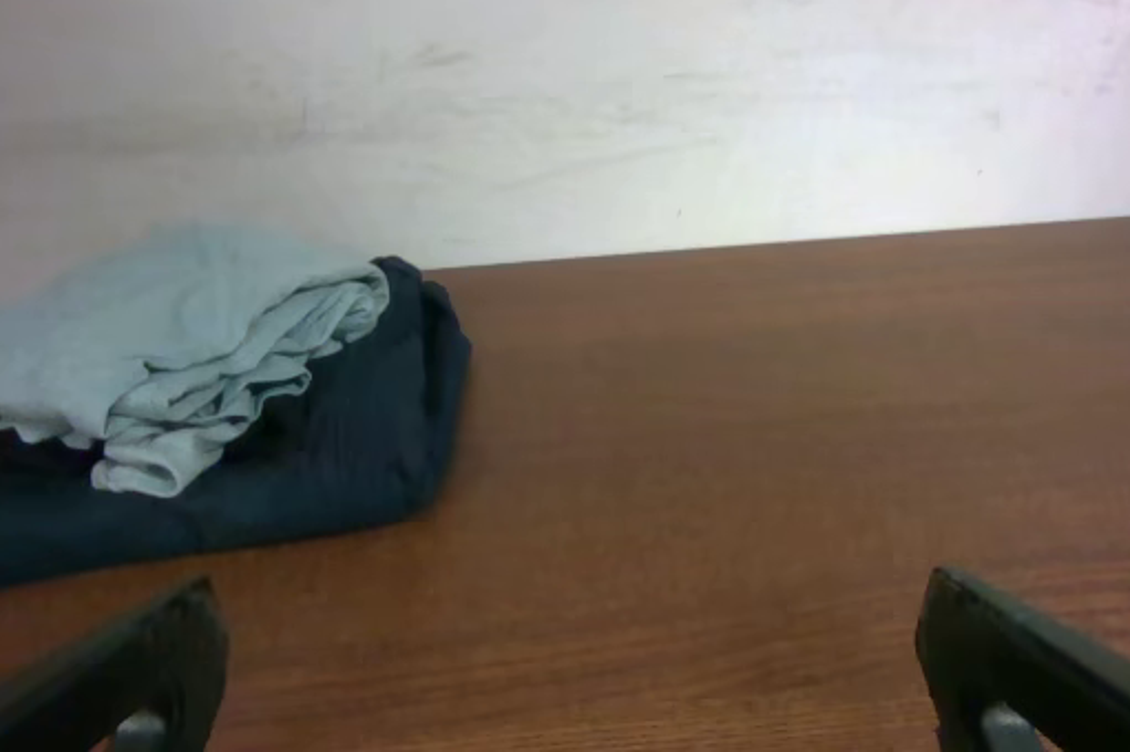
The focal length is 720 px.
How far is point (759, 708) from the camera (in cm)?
26.0
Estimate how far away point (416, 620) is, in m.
0.30
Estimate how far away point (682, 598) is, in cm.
30.5
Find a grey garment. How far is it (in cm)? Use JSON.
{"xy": [140, 357], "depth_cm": 32.3}
